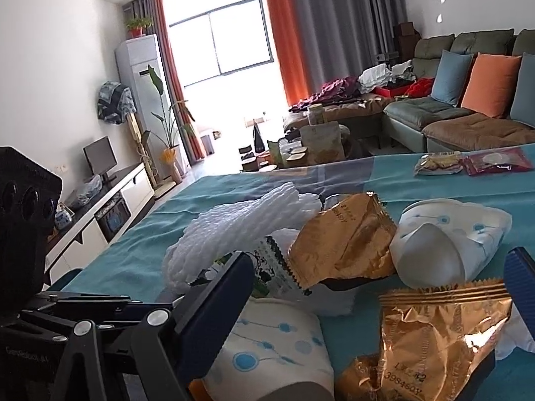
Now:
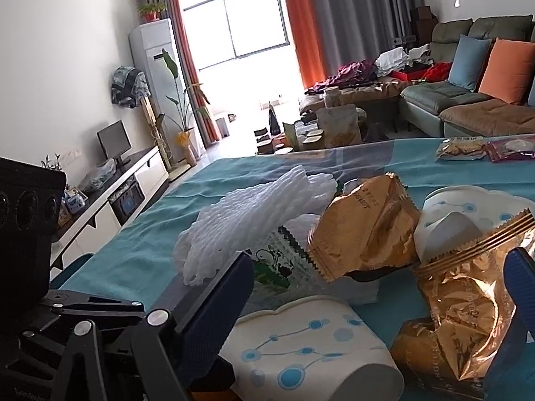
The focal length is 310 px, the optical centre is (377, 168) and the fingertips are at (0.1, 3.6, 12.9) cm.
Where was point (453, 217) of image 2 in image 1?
[426, 228]
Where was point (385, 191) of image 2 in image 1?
[364, 208]
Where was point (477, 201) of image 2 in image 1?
[451, 213]
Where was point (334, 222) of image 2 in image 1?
[312, 235]
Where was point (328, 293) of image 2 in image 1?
[300, 305]
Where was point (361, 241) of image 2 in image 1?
[337, 252]
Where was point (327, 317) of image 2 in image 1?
[295, 325]
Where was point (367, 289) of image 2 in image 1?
[341, 300]
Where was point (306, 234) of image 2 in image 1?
[286, 246]
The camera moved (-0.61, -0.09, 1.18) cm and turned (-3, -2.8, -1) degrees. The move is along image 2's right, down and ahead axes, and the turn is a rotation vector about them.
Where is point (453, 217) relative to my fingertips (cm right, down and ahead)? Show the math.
In image 1: (426, 228)
Lens distortion: too large to triangulate
Depth ≈ 18.4 cm
Right of the camera = (x - centre x) · depth / focal length = (453 - 377) · 18.4 / 310 = 4.5 cm
Down from the camera = (y - centre y) · depth / focal length = (217 - 168) · 18.4 / 310 = 2.9 cm
Offset = (right, down, depth) - fingertips = (4.5, 2.9, 18.4) - (0.1, 3.6, 12.9) = (4.4, -0.7, 5.5) cm
Between the fingers? no
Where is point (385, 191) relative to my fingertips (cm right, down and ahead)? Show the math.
In image 1: (364, 208)
Lens distortion: small
With the camera's turn undone = (364, 208) rotated by (3, 2.8, 1) degrees = (379, 191)
Shift in x = 379 - 385 = -6 px, too small to triangulate
Depth ≈ 21.9 cm
Right of the camera = (x - centre x) · depth / focal length = (385 - 377) · 21.9 / 310 = 0.6 cm
Down from the camera = (y - centre y) · depth / focal length = (191 - 168) · 21.9 / 310 = 1.6 cm
Offset = (right, down, depth) - fingertips = (0.6, 1.6, 21.9) - (0.1, 3.6, 12.9) = (0.5, -2.0, 9.0) cm
Between the fingers? no
